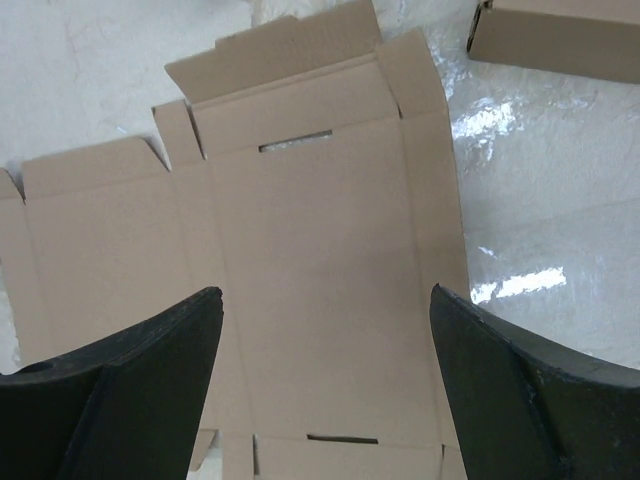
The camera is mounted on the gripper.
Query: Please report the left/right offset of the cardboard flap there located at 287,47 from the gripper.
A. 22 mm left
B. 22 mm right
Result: A
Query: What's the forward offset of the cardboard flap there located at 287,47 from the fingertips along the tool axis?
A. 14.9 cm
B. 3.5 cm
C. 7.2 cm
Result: A
